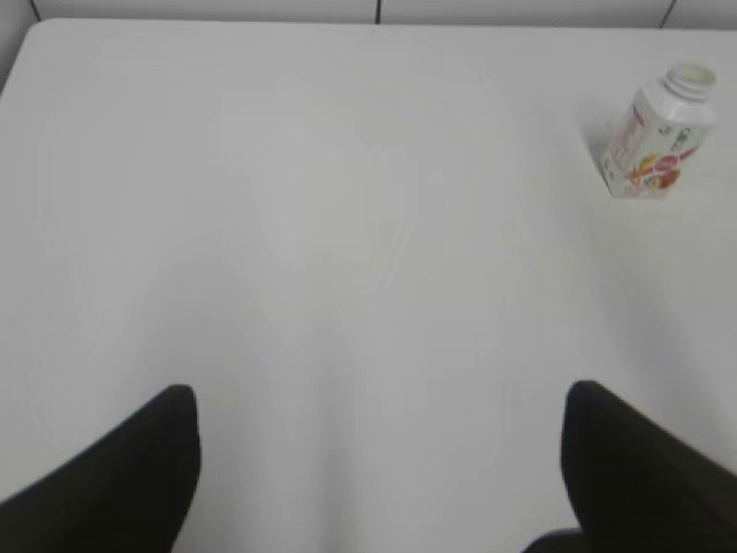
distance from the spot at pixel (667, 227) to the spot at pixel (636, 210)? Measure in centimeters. 2.6
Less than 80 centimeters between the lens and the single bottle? yes
